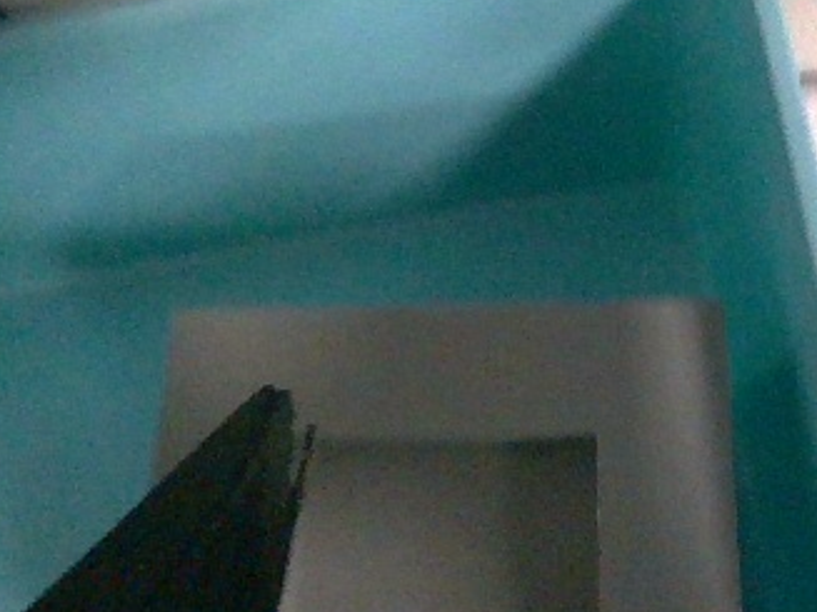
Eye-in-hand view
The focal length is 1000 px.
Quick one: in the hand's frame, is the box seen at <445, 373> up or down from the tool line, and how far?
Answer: Down 39 millimeters
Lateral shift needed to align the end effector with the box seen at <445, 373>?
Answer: Left 20 millimeters
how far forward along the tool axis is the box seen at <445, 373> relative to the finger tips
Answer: ~47 millimeters
